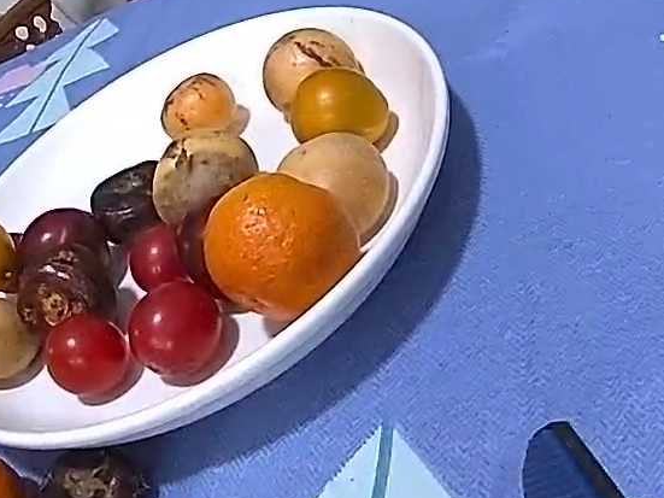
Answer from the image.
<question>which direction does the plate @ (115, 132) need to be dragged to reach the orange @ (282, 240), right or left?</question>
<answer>right</answer>
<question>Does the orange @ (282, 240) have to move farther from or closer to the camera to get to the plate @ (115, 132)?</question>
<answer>farther</answer>
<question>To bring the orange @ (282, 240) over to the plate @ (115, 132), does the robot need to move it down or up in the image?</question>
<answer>up</answer>
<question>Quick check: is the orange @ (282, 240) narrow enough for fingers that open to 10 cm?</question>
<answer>yes</answer>
